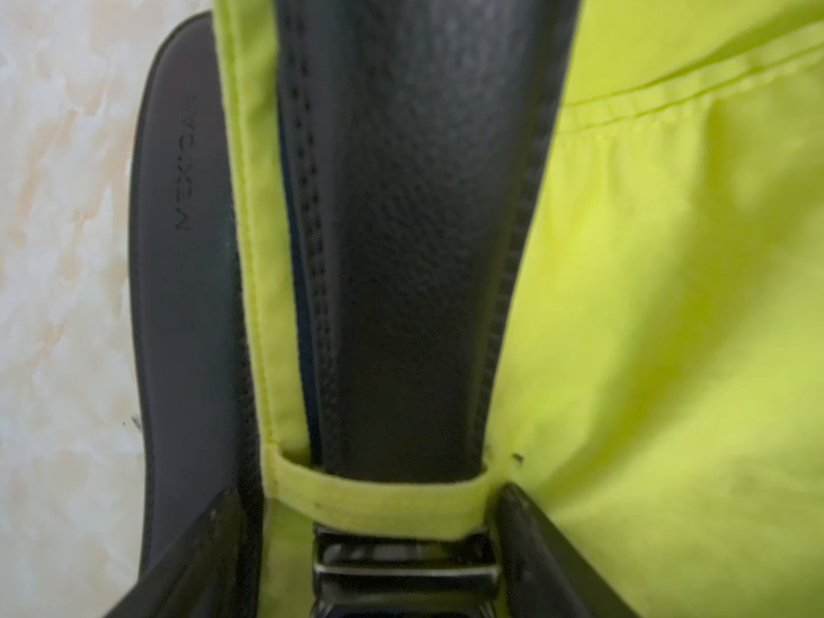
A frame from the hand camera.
| end effector line-up move for the yellow-green cloth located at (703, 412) | right 76 millimeters; up 27 millimeters |
